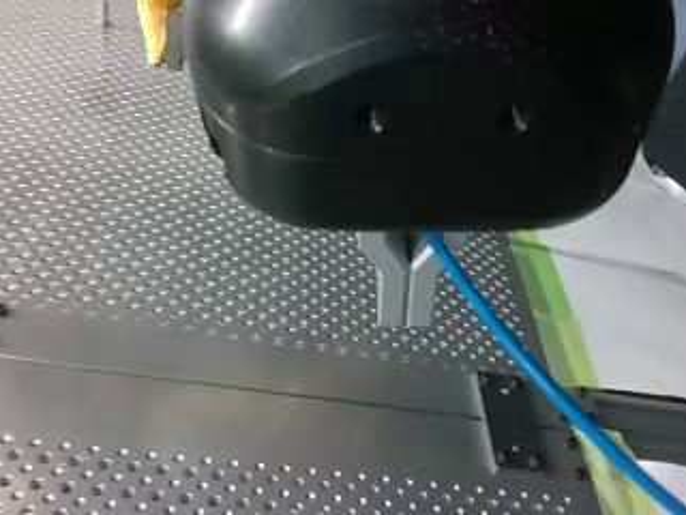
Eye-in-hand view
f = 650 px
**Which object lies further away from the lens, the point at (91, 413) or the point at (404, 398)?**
The point at (404, 398).

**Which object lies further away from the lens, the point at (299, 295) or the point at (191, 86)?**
The point at (191, 86).

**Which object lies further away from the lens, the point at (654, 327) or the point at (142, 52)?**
The point at (142, 52).

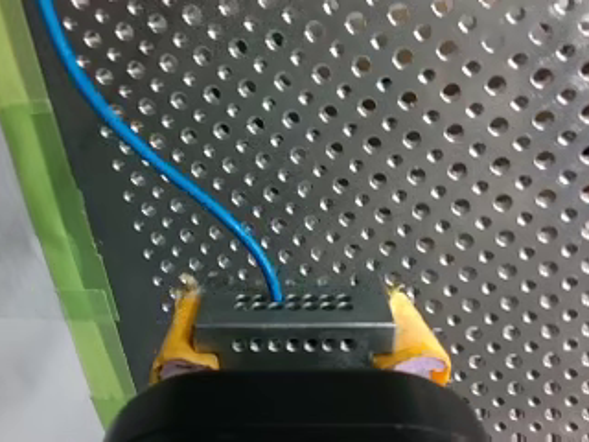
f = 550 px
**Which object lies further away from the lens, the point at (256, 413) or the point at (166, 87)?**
The point at (166, 87).

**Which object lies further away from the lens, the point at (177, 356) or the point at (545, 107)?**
The point at (545, 107).

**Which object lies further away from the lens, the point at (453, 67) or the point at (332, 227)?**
The point at (332, 227).

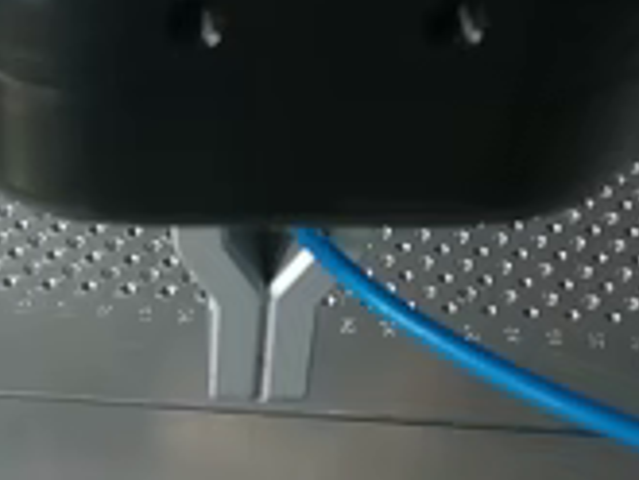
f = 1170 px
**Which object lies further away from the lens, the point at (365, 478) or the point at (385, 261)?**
The point at (385, 261).

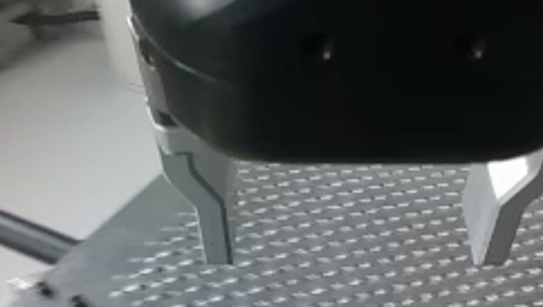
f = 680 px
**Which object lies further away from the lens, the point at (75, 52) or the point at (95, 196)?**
The point at (75, 52).

